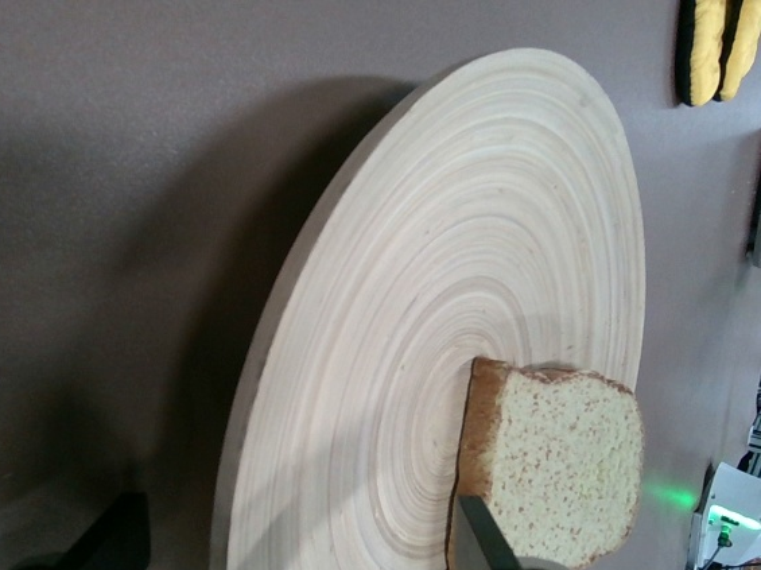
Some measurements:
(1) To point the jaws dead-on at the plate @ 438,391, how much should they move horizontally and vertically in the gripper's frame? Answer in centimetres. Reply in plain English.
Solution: To line the gripper up with the plate @ 438,391 in its own frame, it should move 5.5cm to the right and 3.0cm up.
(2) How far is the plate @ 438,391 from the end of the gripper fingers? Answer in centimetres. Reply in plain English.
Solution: The straight-line distance between the gripper tips and the plate @ 438,391 is 9.1cm.
